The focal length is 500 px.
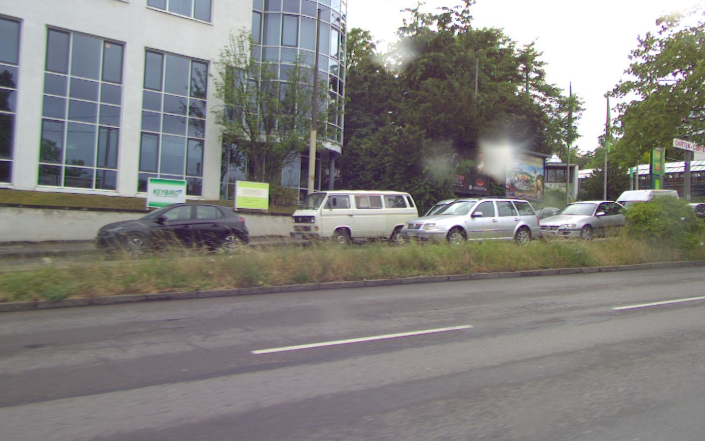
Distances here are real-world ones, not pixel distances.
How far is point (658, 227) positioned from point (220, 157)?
17.4 metres

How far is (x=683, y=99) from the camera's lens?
19.9 metres

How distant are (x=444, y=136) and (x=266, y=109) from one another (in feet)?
32.1

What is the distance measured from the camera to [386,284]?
32.6 feet

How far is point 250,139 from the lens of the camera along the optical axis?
22.5 m

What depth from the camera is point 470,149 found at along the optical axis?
2726cm

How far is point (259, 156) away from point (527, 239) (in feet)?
42.1

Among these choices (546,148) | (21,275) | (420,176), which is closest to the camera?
(21,275)

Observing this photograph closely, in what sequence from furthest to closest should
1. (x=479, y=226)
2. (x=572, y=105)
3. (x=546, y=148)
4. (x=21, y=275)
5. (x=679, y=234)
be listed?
(x=572, y=105)
(x=546, y=148)
(x=679, y=234)
(x=479, y=226)
(x=21, y=275)

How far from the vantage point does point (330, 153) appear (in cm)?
2792

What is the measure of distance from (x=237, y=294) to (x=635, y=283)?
804 centimetres

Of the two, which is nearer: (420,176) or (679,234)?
(679,234)

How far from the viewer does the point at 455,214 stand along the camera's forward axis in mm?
13465

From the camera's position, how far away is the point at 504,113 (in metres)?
26.9

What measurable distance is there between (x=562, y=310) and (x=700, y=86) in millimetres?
13080

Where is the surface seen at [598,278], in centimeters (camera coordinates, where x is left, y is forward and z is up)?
(-548, 1123, -124)

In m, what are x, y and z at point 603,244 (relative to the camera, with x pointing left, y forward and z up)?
(-7.24, 14.53, -0.67)

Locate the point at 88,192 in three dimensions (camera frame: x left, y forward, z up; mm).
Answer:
(10089, 18942, 1030)

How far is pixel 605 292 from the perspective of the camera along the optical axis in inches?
371

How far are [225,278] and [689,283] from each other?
31.0ft

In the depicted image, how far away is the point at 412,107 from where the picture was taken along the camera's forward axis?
2861 cm

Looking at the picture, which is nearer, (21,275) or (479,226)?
(21,275)
